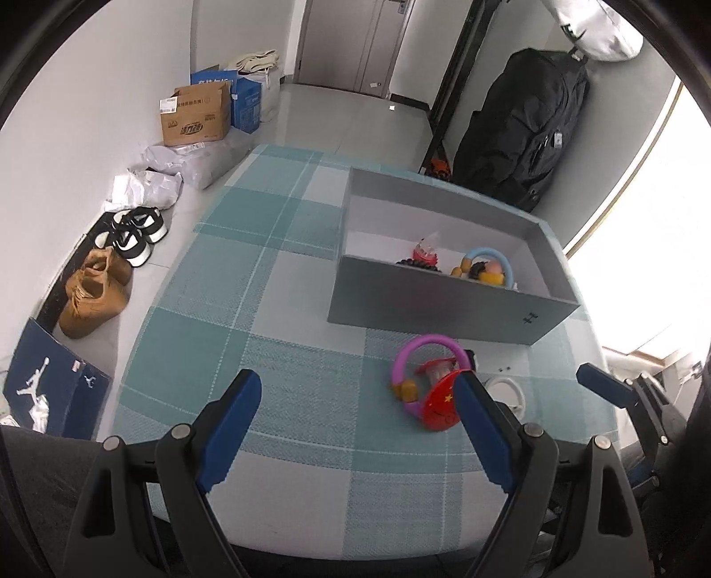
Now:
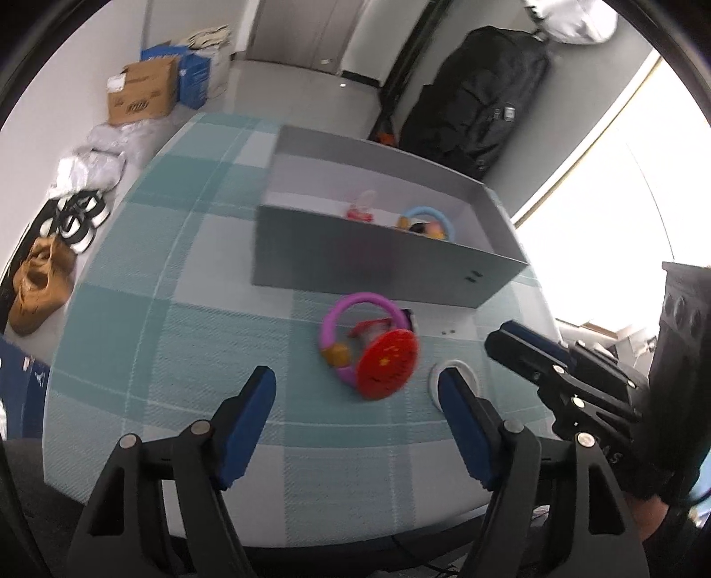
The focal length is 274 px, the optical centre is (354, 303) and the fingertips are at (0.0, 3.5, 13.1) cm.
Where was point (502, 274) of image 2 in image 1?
[556, 315]
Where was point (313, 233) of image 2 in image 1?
[388, 280]
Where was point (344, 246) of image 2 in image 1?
[415, 292]
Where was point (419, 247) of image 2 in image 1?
[482, 293]
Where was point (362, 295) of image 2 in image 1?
[431, 337]
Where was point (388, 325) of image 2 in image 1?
[453, 364]
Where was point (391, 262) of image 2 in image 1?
[457, 306]
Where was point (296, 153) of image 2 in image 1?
[366, 195]
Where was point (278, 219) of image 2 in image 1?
[358, 269]
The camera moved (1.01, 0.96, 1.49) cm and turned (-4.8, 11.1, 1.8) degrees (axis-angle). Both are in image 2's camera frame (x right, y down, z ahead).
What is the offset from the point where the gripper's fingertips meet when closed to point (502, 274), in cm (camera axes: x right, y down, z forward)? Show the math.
Match in image 1: (556, 315)
Lens distortion: too large to triangulate
Depth by eye ≈ 17.4 cm
Right of the camera ≈ 10.5 cm
Down from the camera ≈ -2.1 cm
Offset = (right, down, depth) − fingertips = (10.5, -2.1, 17.4) − (0.0, 3.5, 13.1) = (10.5, -5.6, 4.3) cm
Is that point where the fingertips would close? no
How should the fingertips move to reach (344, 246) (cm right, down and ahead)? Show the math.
Match in image 1: (415, 292)
Lens distortion: small
Without the rotation = (415, 292) rotated by (4.8, -11.1, -1.8) degrees = (360, 268)
Parallax in y = 268 − 246 = 22 px
Pixels from centre = 268 − 303 = -35 px
Depth = (focal length × move down − pixels from centre × move ahead) ÷ parallax = (274 × 0.96 − (-35) × 1.49) ÷ 22 = (263.04 − (-52.15)) ÷ 22 = 315.19 ÷ 22 = 14.3 cm
Right of the camera = (x − centre x) × depth ÷ focal length = (344 − 354) × 14.3 ÷ 274 = -0.5 cm
Down from the camera = (y − centre y) × depth ÷ focal length = (246 − 303) × 14.3 ÷ 274 = -3.0 cm
Offset = (right, down, depth) − fingertips = (-0.5, -3.0, 14.3) − (0.0, 3.5, 13.1) = (-0.5, -6.5, 1.2) cm
Is that point where the fingertips would close? no
